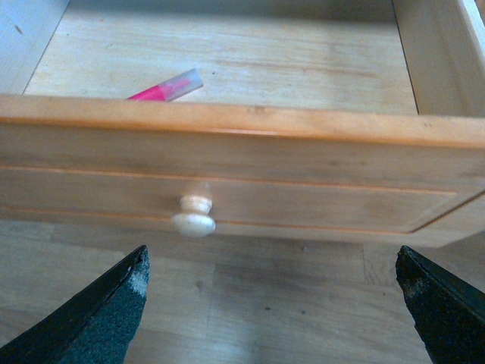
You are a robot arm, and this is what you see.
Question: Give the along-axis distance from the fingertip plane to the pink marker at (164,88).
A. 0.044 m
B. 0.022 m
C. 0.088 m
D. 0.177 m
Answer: D. 0.177 m

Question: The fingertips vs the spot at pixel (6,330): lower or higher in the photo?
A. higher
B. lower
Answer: A. higher

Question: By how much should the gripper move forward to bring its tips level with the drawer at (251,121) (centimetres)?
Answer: 3.1 cm

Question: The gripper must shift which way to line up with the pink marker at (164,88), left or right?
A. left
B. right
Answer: A. left

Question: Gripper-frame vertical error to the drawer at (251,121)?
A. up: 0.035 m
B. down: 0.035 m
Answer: A. up: 0.035 m

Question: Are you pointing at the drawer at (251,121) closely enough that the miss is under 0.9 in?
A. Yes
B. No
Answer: B. No

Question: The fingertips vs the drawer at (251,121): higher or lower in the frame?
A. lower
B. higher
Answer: A. lower

